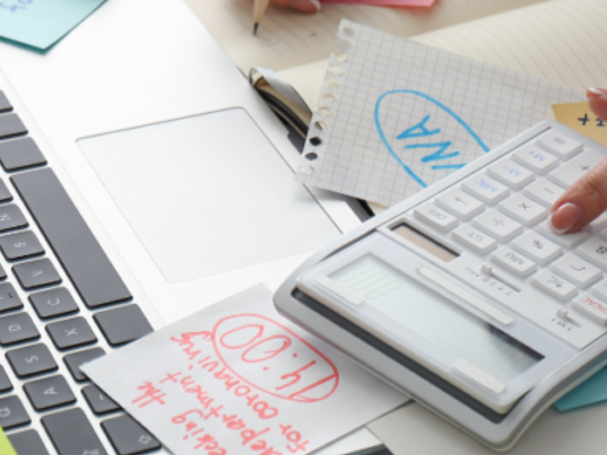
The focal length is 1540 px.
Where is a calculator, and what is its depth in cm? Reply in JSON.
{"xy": [499, 285], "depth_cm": 59.2}
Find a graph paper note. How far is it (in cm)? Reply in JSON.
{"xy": [412, 115], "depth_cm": 70.1}
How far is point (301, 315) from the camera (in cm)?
58.2
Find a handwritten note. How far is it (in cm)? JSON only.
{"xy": [240, 391], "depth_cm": 57.0}
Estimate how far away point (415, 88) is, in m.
0.711
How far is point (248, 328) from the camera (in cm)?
59.8
